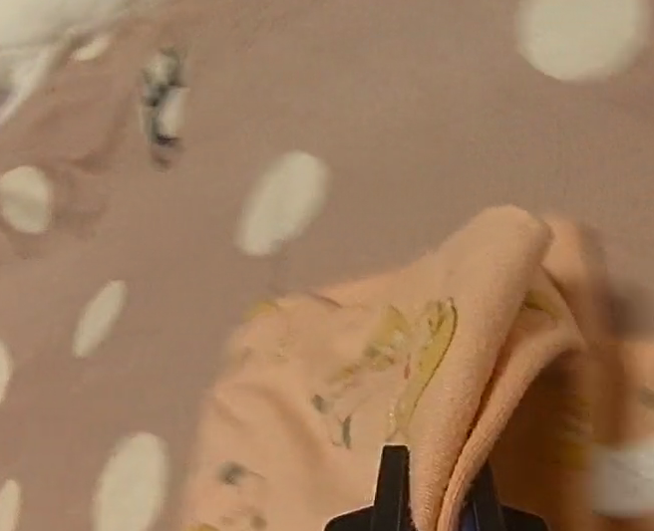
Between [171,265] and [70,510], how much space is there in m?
0.18

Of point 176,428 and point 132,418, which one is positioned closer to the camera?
point 176,428

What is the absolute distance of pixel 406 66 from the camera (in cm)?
33.5

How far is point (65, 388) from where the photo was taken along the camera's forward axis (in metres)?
0.45

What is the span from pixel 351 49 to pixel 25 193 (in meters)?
0.36

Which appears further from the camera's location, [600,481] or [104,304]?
[104,304]

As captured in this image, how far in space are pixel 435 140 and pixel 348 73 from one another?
0.09 m

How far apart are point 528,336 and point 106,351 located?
381 mm

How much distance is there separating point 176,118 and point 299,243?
0.628 feet

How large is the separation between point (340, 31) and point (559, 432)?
0.960ft

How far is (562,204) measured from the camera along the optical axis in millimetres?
229

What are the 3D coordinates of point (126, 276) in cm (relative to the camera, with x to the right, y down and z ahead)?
(-15.9, 0.7, 47.0)

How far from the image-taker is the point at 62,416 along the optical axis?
1.410ft

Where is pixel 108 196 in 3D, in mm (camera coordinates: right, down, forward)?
(-196, -62, 524)

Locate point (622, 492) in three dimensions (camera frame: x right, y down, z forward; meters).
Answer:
(0.074, 0.058, 0.137)

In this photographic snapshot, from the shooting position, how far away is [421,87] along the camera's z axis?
32.6 cm

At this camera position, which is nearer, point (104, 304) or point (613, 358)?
point (613, 358)

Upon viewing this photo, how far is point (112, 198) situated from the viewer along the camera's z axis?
520 millimetres

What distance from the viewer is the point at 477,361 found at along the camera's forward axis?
0.347 feet

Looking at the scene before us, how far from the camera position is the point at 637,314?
0.592 ft

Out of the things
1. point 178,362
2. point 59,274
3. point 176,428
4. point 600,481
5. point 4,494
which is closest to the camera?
point 600,481

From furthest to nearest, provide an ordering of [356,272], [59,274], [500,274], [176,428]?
[59,274], [176,428], [356,272], [500,274]

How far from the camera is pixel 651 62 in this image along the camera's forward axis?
235 millimetres
